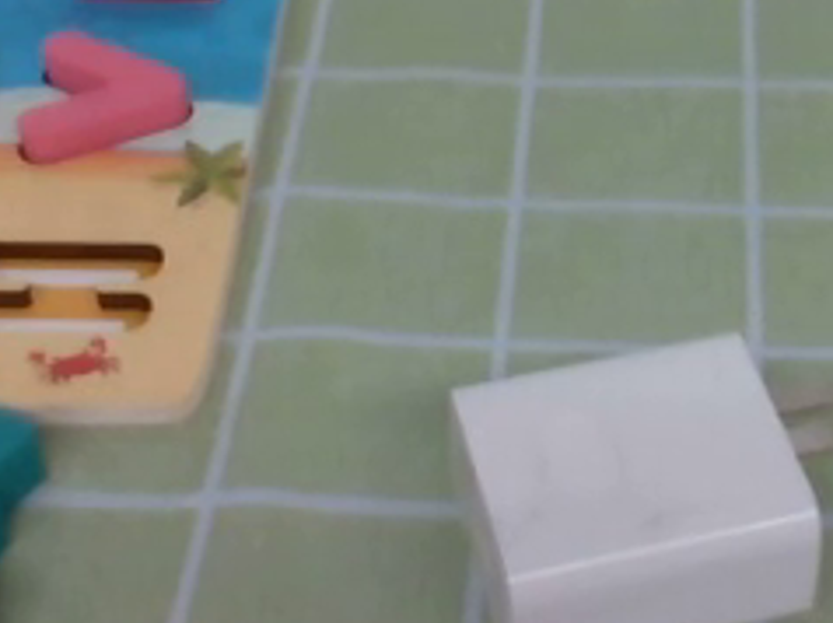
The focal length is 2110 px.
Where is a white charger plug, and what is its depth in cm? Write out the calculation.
Location: (638, 505)
Edges: (479, 536), (799, 460)
Size in pixels = sqrt((799 - 479)**2 + (536 - 460)**2) = 329 px
True size ~ 5.4 cm
Depth = focal length * true size / size in pixels = 2110 * 5.4 / 329 = 34.6 cm
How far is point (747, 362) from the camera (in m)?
0.368
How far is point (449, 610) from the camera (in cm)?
36.1
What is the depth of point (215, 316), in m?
0.407
